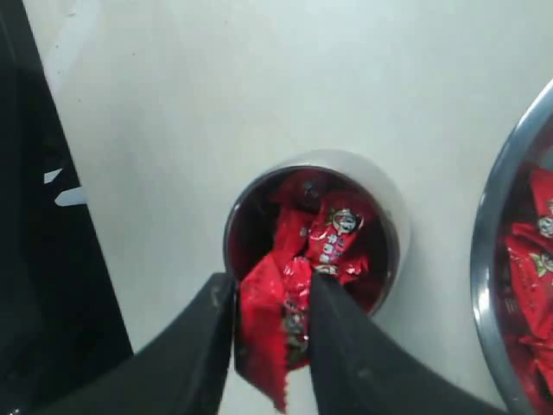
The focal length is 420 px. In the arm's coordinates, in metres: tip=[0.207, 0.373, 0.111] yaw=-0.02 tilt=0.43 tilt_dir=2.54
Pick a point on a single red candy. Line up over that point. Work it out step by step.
Single red candy: at (262, 334)
Going straight down, the gripper lands at: (273, 302)
Gap right in the picture ~ 0.001 m
Gap up in the picture ~ -0.003 m
Picture right, in the arm's axes = (cos(yaw), sin(yaw)) = (cos(-0.02), sin(-0.02)) = (1.000, -0.020)
Picture up, in the arm's axes = (-sin(yaw), cos(yaw)) = (0.020, 1.000)
Move = gap right * picture right + gap up * picture up = 0.001 * (1.000, -0.020) + (-0.003) * (0.020, 1.000) = (0.001, -0.003) m
Goal = tip + move = (0.207, 0.373) + (0.001, -0.003) = (0.208, 0.370) m
Length of the move = sqrt(0.001**2 + (-0.003)**2) = 0.003 m
Lined up before the move (within 0.02 m)? 0.003 < 0.02, so yes
